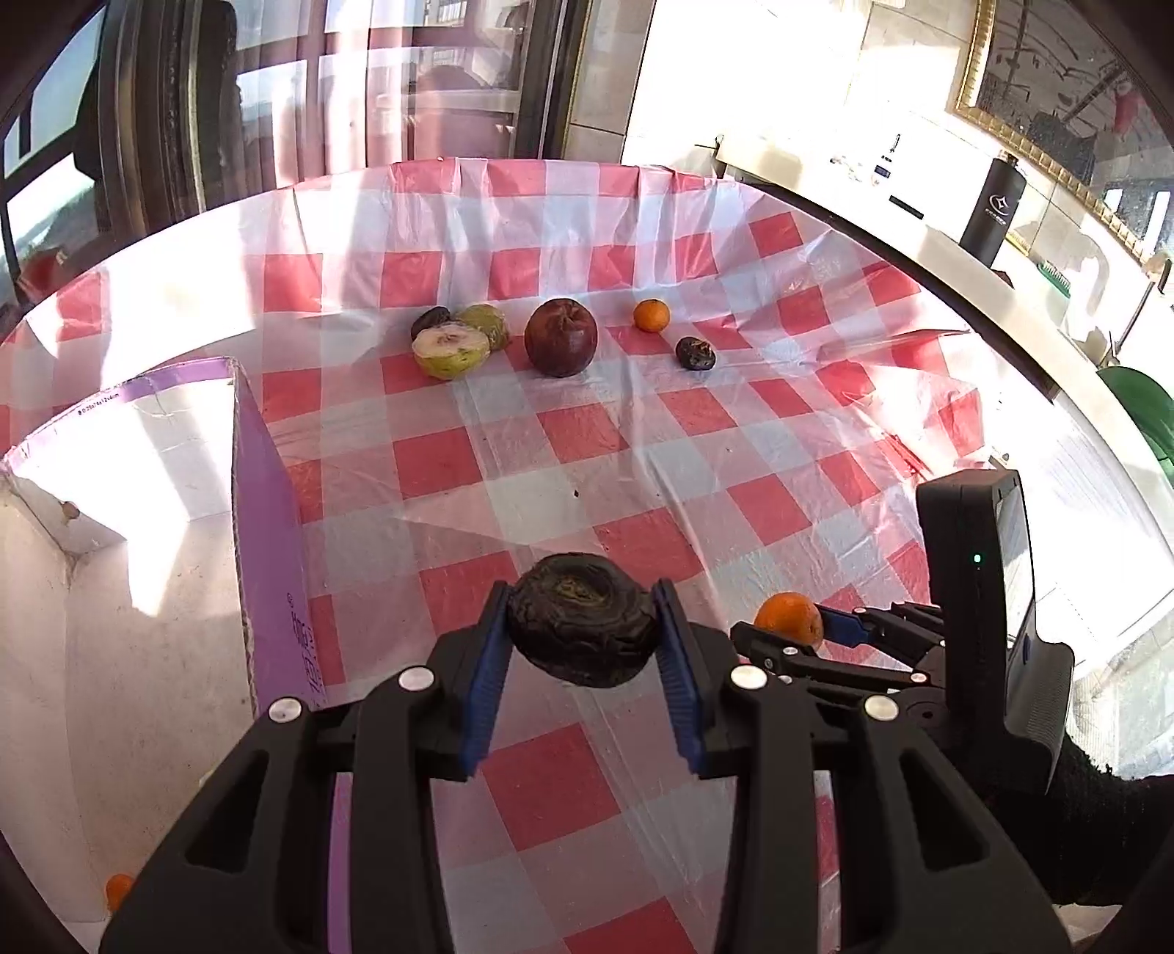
Question: Disregarding distance from the camera, which is smaller: the dark red apple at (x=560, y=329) or the dark wrinkled fruit at (x=580, y=617)?
Answer: the dark wrinkled fruit

Question: In the photo, is the small dark fruit at (x=438, y=316) further right or further left than the round orange citrus fruit at (x=789, y=614)?
Answer: left

Question: In the picture, would the dark wrinkled fruit at (x=580, y=617) be moved right or left to get to the round orange citrus fruit at (x=789, y=614)?
Answer: right

Question: To place the dark red apple at the round orange citrus fruit at (x=789, y=614), which direction across the image would it travel, left or right?
Answer: right

Question: If the small dark fruit at (x=438, y=316) were slid to the dark wrinkled fruit at (x=580, y=617), which way would it move in the image, down or up?
Answer: down

Question: With respect to the picture, does the dark wrinkled fruit at (x=580, y=617) head down or up to reach the dark red apple?
Answer: up

Question: To reach where the round orange citrus fruit at (x=789, y=614) sits, must the small dark fruit at (x=438, y=316) move closer to the camera or farther from the camera?
Answer: closer

Question: From where the camera sits, is the dark red apple farther or closer than the dark wrinkled fruit at (x=580, y=617)?
Answer: farther

